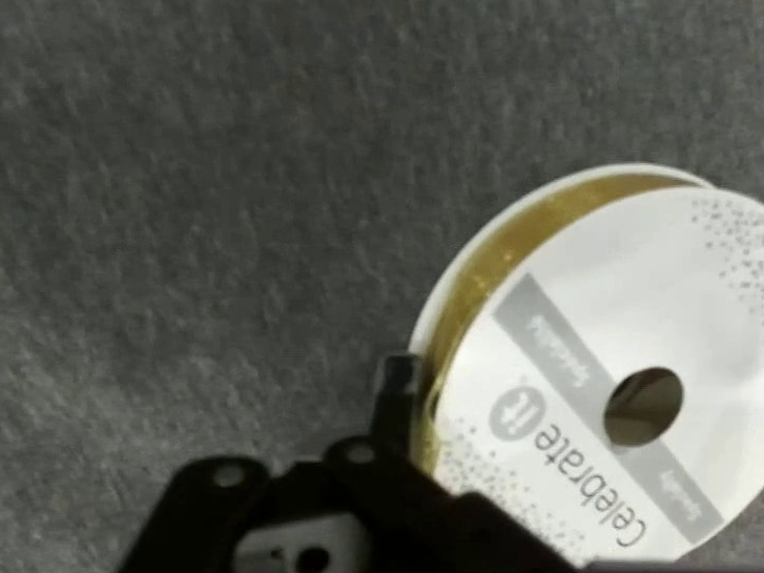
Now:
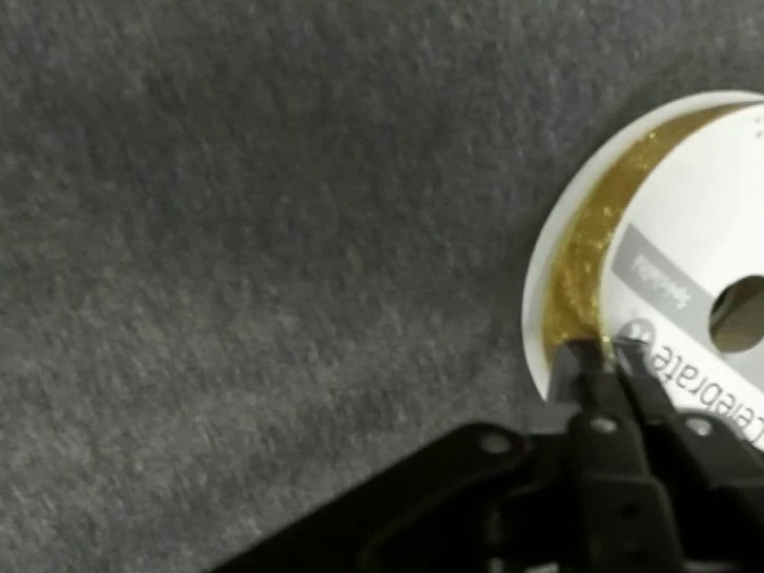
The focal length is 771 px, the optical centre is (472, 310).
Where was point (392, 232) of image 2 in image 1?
[320, 267]
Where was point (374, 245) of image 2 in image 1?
[299, 280]
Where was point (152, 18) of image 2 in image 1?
[37, 19]
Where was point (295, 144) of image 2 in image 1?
[210, 169]
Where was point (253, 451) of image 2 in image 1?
hidden
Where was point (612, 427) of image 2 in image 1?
on the gripper
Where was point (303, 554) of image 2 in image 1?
on the gripper
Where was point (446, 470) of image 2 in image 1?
on the gripper
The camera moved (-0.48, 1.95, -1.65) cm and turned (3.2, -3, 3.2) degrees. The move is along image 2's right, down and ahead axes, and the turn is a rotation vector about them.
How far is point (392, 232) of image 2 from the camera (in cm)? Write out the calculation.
Same point in image 1: (320, 267)
Lens distortion: small
Without the rotation = (320, 267) rotated by (-3.2, 3, -3.2) degrees = (361, 318)
Shift in y = 318 - 232 = 86 px
Pixels from centre = 318 - 310 = 8 px
Depth = (focal length * move down - pixels from centre * move ahead) / shift = (771 * 1.95 - 8 * (-1.65)) / 86 = (1503.45 - (-13.2)) / 86 = 1516.65 / 86 = 17.6 cm
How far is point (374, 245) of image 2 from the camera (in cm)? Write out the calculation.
Same point in image 1: (299, 280)
Lens distortion: small
Without the rotation = (299, 280) rotated by (-3.2, 3, -3.2) degrees = (341, 332)
Shift in y = 332 - 245 = 87 px
Pixels from centre = 332 - 310 = 22 px
Depth = (focal length * move down - pixels from centre * move ahead) / shift = (771 * 1.95 - 22 * (-1.65)) / 87 = (1503.45 - (-36.3)) / 87 = 1539.75 / 87 = 17.7 cm
